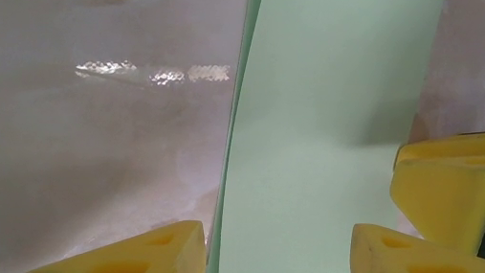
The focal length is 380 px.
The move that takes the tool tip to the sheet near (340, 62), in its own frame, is 2cm to the right, 2cm up and 7cm forward.
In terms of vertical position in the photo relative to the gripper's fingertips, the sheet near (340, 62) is further up.
